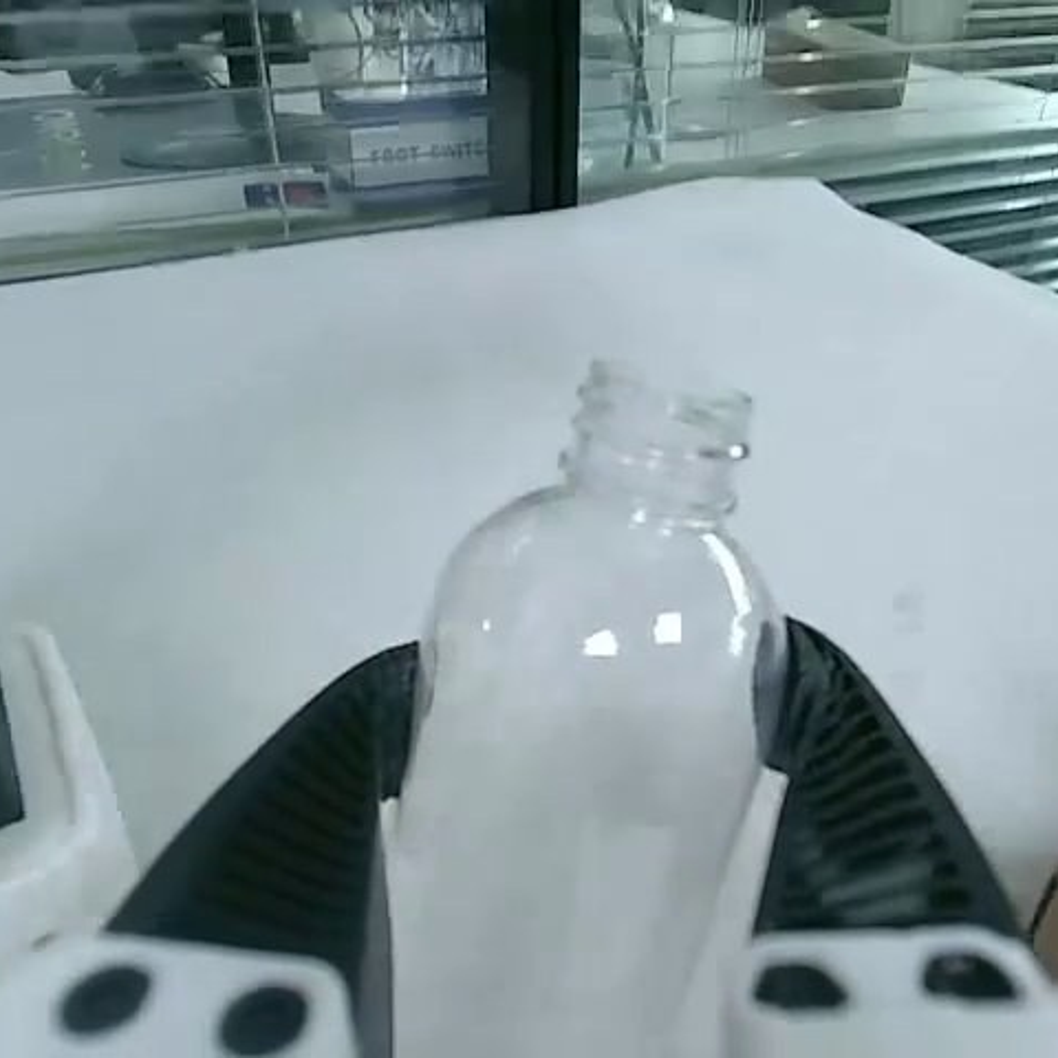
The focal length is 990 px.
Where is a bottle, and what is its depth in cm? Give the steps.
Location: (607, 638)
Opposite edges: (420, 696), (756, 748)
Apparent span = sqrt((756 - 420)^2 + (748 - 696)^2) = 340 px
Real span ≈ 4.2 cm
Depth = focal length * real span / apparent span = 990 * 4.2 / 340 = 12.2 cm
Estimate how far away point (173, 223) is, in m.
0.63
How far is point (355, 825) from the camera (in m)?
0.10
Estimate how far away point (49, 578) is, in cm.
31.3
